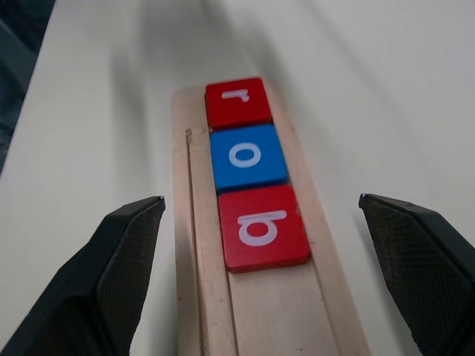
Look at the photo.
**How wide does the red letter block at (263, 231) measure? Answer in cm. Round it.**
3 cm

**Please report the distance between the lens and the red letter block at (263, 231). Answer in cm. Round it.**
11 cm

